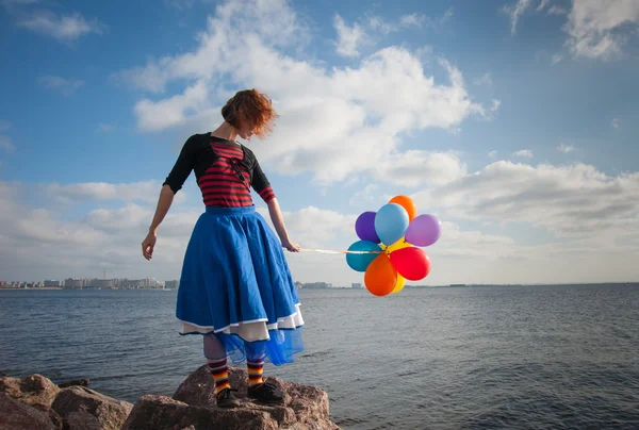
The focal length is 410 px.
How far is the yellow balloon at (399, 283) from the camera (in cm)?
627.9
